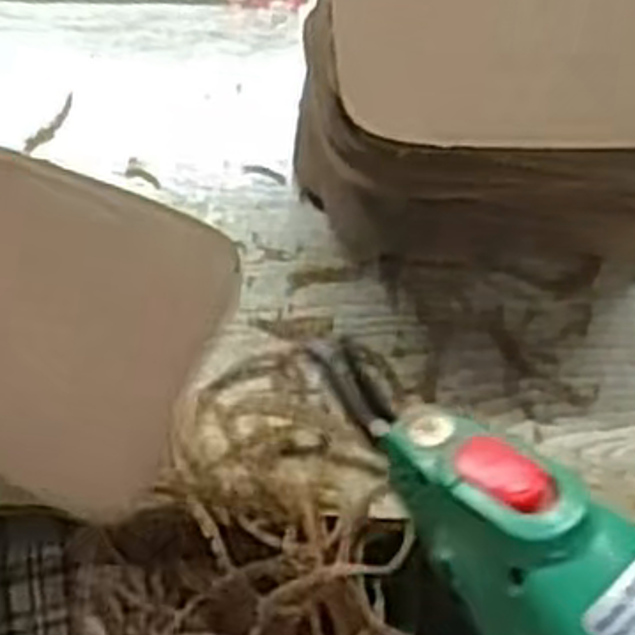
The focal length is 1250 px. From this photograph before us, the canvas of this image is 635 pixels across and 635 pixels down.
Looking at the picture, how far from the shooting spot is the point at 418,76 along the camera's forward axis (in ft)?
1.35

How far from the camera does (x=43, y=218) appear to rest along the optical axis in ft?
1.27

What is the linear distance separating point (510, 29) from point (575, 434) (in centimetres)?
14.5

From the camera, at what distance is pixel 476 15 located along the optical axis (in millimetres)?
424

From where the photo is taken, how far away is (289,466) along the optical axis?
44.3cm

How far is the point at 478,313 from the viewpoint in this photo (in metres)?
0.47

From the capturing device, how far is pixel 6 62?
50.8 centimetres

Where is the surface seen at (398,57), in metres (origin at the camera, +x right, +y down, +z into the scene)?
(0.027, -0.087, 0.414)

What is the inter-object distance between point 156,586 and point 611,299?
197 mm

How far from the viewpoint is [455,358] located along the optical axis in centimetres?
46.5

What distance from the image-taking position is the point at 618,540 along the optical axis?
28.9 cm

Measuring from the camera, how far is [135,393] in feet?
1.25

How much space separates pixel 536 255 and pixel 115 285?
174 millimetres

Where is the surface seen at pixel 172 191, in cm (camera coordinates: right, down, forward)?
(-5.7, -4.9, 48.7)

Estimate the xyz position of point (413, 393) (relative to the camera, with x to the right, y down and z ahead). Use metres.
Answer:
(0.034, 0.027, 0.457)
